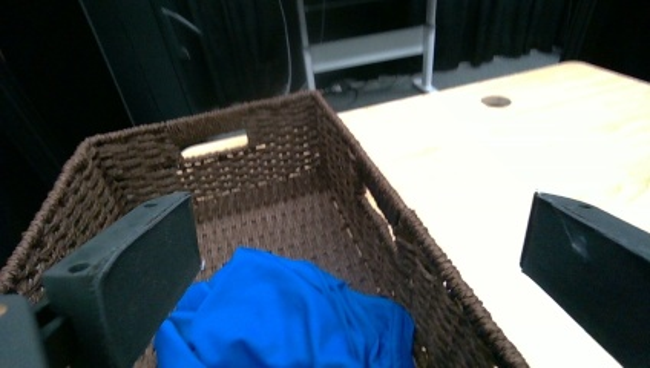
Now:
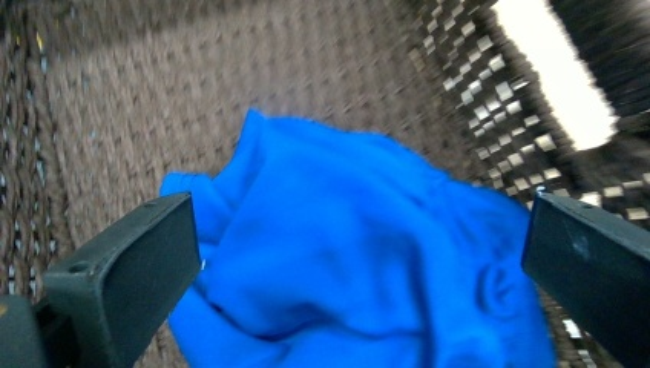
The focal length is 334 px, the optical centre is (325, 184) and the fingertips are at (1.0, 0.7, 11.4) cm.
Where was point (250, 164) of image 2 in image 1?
[228, 270]
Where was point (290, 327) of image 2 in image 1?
[233, 364]
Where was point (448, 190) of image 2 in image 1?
[344, 290]
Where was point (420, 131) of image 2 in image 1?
[347, 271]
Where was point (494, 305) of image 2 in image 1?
[374, 366]
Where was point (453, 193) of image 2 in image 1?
[349, 293]
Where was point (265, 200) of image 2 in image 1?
[231, 285]
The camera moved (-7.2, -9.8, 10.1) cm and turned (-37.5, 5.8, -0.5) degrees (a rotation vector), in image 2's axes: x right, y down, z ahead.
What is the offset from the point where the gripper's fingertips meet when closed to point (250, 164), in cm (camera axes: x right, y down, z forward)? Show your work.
In image 1: (228, 270)
Lens distortion: small
Without the rotation = (228, 270) rotated by (37.5, -5.8, 0.5) degrees = (183, 39)
Parallax in y = 39 - 164 = -125 px
Pixels from centre = 39 - 184 = -145 px
Depth = (focal length · move down - pixels from centre · move ahead) / parallax = (334 · (-9.8) - (-145) · 10.1) / (-125) = (-3273.2 - (-1464.5)) / (-125) = -1808.7 / (-125) = 14.5 cm
Right of the camera = (x - centre x) · depth / focal length = (250 - 325) · 14.5 / 334 = -3.3 cm
Down from the camera = (y - centre y) · depth / focal length = (164 - 184) · 14.5 / 334 = -0.9 cm
From the fingertips = (right, down, depth) - fingertips = (-3.3, -0.9, 14.5) - (1.0, 0.7, 11.4) = (-4.3, -1.6, 3.1) cm
Between the fingers? no
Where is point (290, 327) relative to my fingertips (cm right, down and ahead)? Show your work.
In image 1: (233, 364)
Lens distortion: small
Without the rotation = (233, 364) rotated by (37.5, -5.8, 0.5) degrees = (206, 131)
Parallax in y = 131 - 327 = -196 px
Pixels from centre = 131 - 184 = -53 px
Depth = (focal length · move down - pixels from centre · move ahead) / parallax = (334 · (-9.8) - (-53) · 10.1) / (-196) = (-3273.2 - (-535.3)) / (-196) = -2737.9 / (-196) = 14.0 cm
Right of the camera = (x - centre x) · depth / focal length = (290 - 325) · 14.0 / 334 = -1.5 cm
Down from the camera = (y - centre y) · depth / focal length = (327 - 184) · 14.0 / 334 = 6.0 cm
From the fingertips = (right, down, depth) - fingertips = (-1.5, 6.0, 14.0) - (1.0, 0.7, 11.4) = (-2.5, 5.3, 2.6) cm
Between the fingers? no
